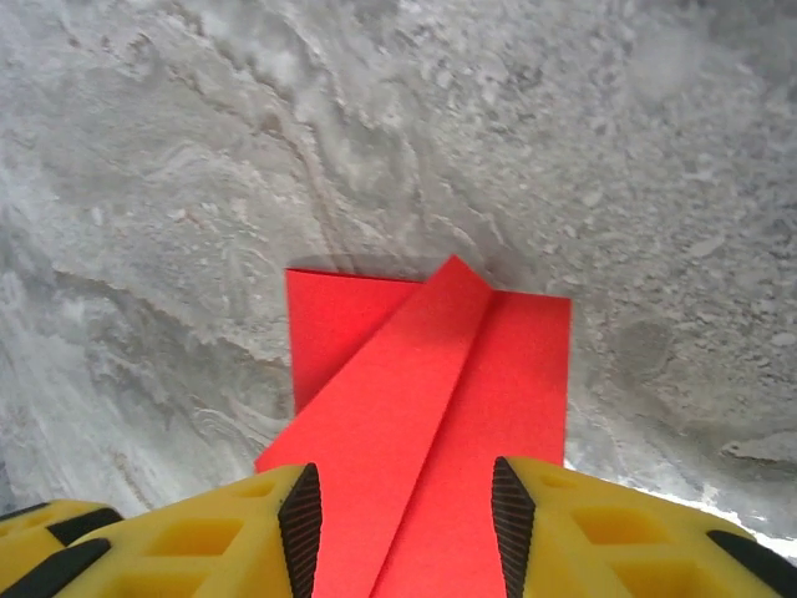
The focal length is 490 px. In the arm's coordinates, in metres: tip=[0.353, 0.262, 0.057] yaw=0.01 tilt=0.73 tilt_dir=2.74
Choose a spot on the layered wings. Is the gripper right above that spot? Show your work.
Layered wings: pixel (424, 374)
Where the gripper would land: (502, 416)
Error right in the image ~ -0.021 m
Error up in the image ~ 0.008 m
Image right, in the arm's axes = (cos(yaw), sin(yaw)) = (cos(0.01), sin(0.01)) = (1.000, 0.010)
Image up, in the arm's axes = (-sin(yaw), cos(yaw)) = (-0.010, 1.000)
Move = error right * image right + error up * image up = -0.021 * (1.000, 0.010) + 0.008 * (-0.010, 1.000) = (-0.021, 0.008) m
Target = tip + move = (0.353, 0.262) + (-0.021, 0.008) = (0.332, 0.270) m
Distance to move = sqrt((-0.021)**2 + 0.008**2) = 0.022 m
Lined up (within 0.02 m)? 0.022 >= 0.02, so no
